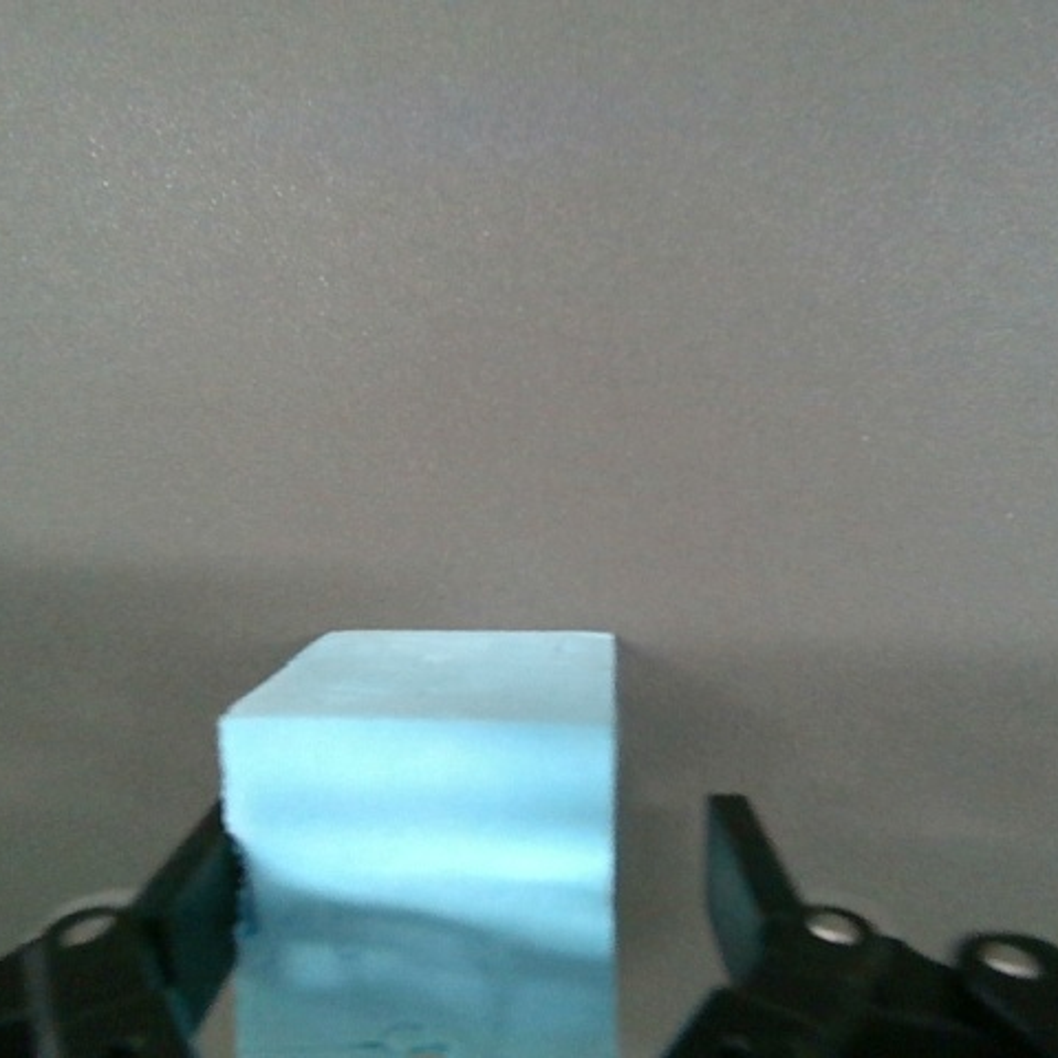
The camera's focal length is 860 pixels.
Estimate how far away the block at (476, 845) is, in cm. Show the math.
Real size ≈ 5.9 cm
Edge pixels: (239, 845), (613, 845)
Apparent size = 613 - 239 = 374 px
Distance from the camera = focal length * real size / apparent size = 860 * 5.9 / 374 = 13.6 cm
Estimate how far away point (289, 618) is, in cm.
18.5
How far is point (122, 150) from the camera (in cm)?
17.5
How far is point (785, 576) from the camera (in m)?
0.18
